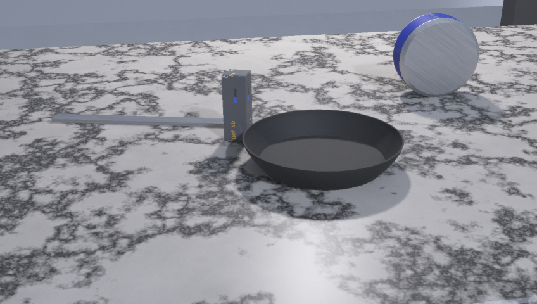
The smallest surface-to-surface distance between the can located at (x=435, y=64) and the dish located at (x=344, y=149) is 12.1 cm.
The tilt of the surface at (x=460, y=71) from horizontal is 90 deg.
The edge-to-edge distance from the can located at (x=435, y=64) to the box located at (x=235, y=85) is 18.1 cm.
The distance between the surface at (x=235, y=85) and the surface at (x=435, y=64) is 23.3 cm.
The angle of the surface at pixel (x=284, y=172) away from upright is 28 deg.
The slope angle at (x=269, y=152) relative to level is 0 deg.
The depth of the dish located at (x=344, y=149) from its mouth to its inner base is 2.0 cm.
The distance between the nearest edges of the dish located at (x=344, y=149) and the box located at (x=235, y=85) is 1.3 cm.
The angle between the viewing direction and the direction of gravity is 66 deg.
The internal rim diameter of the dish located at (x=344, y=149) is 12.8 cm.
